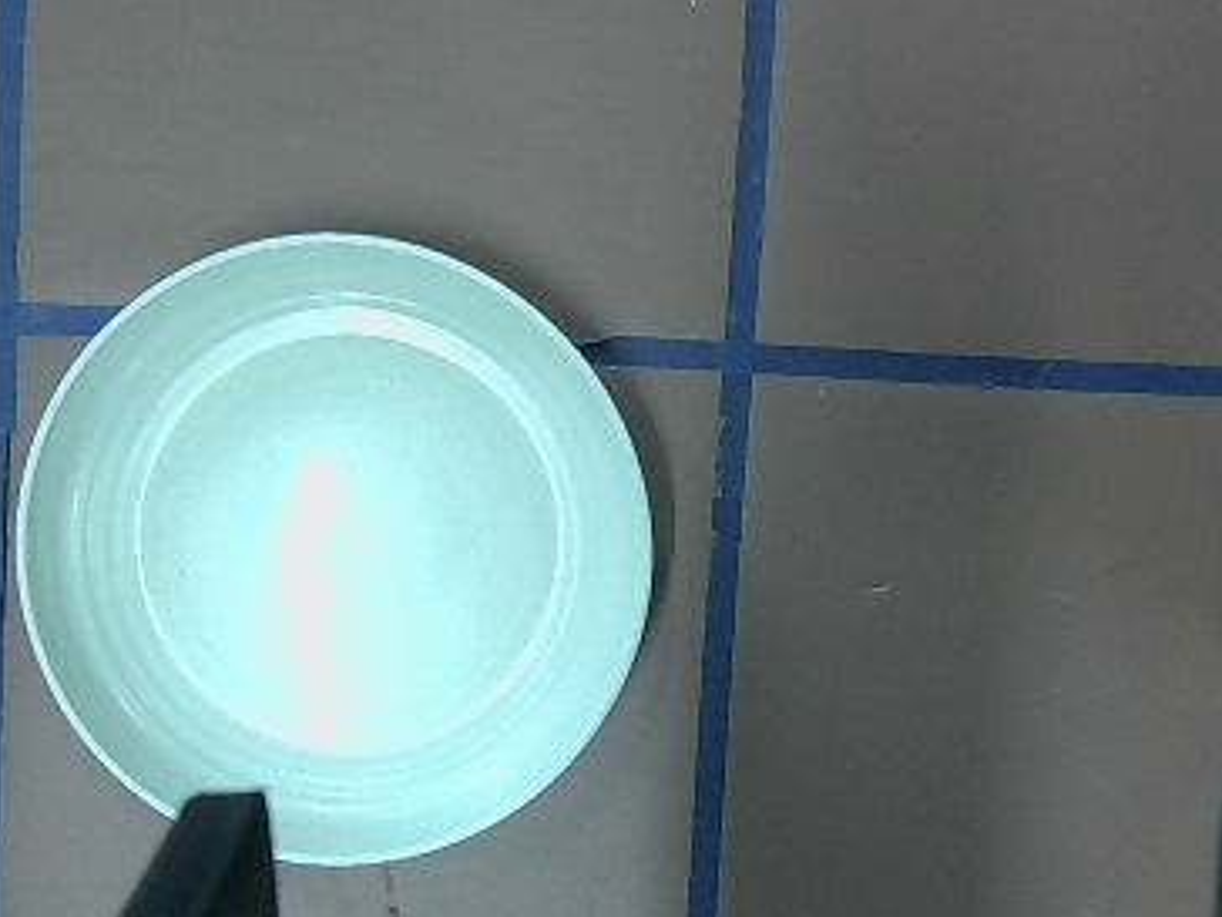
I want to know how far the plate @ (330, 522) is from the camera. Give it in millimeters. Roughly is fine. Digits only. 509
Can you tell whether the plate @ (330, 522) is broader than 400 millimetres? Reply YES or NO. NO
